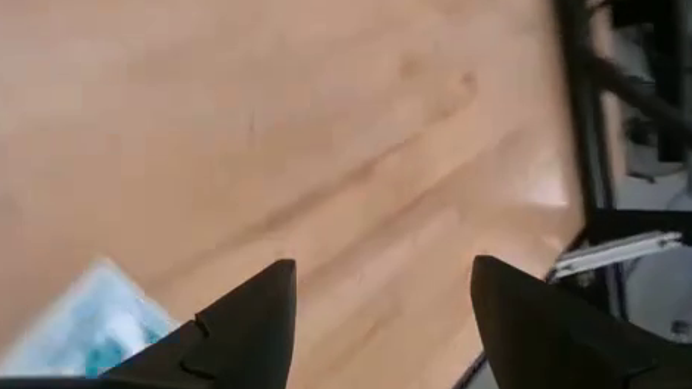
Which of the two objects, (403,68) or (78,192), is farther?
(403,68)

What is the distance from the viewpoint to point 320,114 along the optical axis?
31.5 centimetres

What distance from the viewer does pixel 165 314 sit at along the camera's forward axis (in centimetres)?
24.5

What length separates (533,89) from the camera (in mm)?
529

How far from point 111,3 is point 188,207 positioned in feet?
0.344

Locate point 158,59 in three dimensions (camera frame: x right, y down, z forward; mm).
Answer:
(-94, -68, 237)

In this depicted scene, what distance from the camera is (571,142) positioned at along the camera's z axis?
0.611 metres

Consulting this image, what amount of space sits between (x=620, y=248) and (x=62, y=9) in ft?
2.005

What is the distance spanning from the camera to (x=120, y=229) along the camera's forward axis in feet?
0.748

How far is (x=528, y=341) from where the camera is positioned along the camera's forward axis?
0.080 metres

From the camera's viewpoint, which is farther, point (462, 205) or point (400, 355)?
point (462, 205)

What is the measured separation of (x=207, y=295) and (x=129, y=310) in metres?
0.051

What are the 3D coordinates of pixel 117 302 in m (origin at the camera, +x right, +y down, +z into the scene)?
(-0.103, 0.049, 0.213)

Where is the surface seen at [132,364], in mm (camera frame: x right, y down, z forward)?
(-28, 22, 61)

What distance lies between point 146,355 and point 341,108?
0.911 ft

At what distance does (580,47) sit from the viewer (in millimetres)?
565

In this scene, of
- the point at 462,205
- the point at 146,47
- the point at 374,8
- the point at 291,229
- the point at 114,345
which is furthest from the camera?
the point at 462,205

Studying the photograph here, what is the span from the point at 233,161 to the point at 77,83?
3.47 inches

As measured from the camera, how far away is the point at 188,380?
56 millimetres

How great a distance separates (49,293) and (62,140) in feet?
0.223

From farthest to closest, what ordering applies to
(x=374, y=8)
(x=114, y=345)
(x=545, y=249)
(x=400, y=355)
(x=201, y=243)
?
(x=545, y=249)
(x=400, y=355)
(x=374, y=8)
(x=201, y=243)
(x=114, y=345)

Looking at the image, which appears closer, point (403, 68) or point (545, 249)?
point (403, 68)

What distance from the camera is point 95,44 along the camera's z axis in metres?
0.216
